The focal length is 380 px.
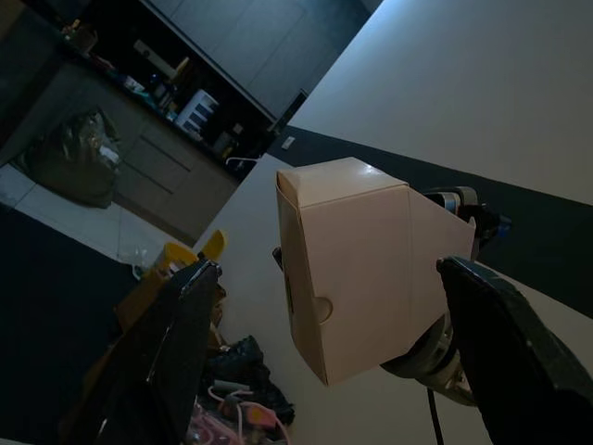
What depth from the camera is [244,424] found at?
0.85m

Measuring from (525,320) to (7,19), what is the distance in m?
1.20

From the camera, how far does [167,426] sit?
70 millimetres

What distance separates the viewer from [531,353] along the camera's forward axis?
0.229 ft

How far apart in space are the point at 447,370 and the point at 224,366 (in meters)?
0.84

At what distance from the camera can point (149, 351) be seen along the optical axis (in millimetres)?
69

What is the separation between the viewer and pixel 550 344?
7.1 cm

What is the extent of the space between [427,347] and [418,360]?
0.040ft

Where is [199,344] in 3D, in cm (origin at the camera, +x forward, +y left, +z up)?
(9.1, 2.5, -3.0)

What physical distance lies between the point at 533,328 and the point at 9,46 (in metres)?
1.24

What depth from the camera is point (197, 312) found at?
0.300 feet

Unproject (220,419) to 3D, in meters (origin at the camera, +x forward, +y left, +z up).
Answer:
(0.839, 0.187, -0.447)

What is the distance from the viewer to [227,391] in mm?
939

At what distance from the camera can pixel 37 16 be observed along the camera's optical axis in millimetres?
937

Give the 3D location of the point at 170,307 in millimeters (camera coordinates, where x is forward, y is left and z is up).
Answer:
(80, 28, -19)

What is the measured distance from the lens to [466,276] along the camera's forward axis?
0.309 ft
